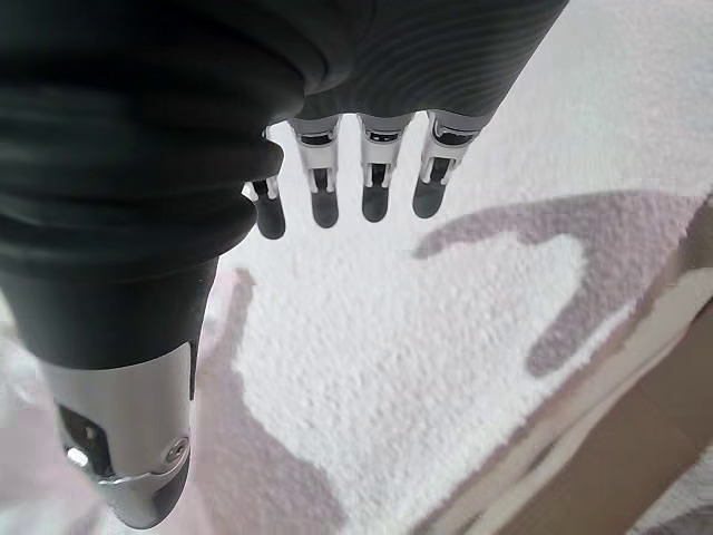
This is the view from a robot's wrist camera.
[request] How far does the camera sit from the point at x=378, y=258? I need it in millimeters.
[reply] Close to 273 mm.
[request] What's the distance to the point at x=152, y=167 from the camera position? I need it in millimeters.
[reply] 46 mm, roughly.
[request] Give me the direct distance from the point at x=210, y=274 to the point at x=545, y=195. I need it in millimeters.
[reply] The distance is about 280 mm.
